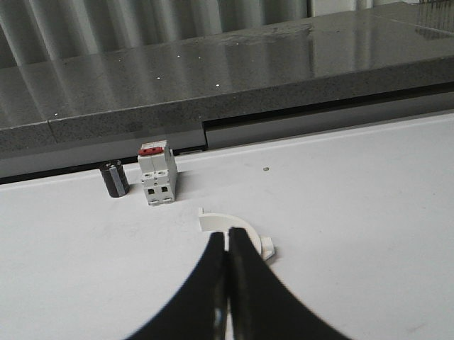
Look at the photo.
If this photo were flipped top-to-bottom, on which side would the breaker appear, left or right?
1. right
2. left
2.
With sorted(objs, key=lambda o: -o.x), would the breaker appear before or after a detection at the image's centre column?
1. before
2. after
2.
